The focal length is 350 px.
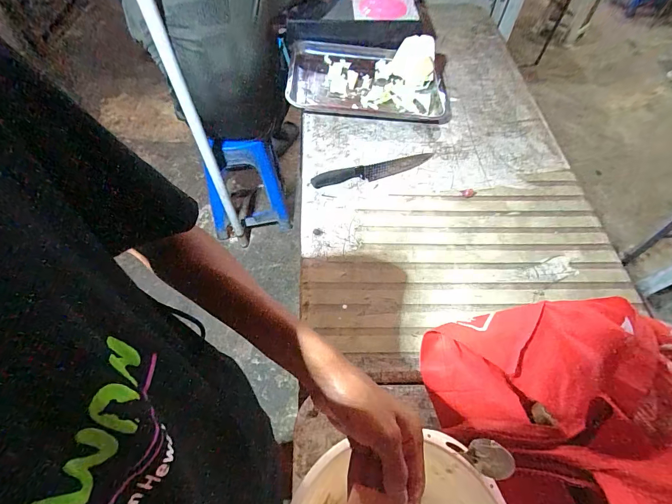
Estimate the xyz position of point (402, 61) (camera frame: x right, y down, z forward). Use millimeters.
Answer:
(177, -508, 939)

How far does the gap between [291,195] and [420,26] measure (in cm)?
109.8

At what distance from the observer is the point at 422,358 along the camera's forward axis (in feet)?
1.610

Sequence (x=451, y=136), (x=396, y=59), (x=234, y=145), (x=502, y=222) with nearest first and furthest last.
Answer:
1. (x=502, y=222)
2. (x=451, y=136)
3. (x=396, y=59)
4. (x=234, y=145)

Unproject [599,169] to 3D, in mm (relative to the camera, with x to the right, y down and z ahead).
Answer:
(1651, -521, 2210)

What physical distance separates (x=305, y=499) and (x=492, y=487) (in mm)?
202

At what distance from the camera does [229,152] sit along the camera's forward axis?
4.301 ft

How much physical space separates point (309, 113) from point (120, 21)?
0.601 m

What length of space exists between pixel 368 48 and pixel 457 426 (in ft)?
3.171

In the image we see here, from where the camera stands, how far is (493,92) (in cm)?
97.9

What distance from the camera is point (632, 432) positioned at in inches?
14.42

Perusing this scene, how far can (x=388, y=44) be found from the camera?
102.0 centimetres

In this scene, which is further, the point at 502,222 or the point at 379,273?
the point at 502,222

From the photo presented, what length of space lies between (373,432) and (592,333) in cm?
35.8

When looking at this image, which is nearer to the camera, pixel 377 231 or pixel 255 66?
pixel 377 231

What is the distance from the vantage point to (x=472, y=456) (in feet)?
1.330

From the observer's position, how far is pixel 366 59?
992 millimetres

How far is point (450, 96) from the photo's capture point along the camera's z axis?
0.968 meters

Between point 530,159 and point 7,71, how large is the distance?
0.905 m

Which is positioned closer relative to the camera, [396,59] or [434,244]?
[434,244]

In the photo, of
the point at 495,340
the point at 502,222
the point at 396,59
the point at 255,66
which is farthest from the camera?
the point at 255,66

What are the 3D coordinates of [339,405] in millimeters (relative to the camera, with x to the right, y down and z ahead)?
(3, 124, 283)

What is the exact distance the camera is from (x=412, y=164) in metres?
0.799
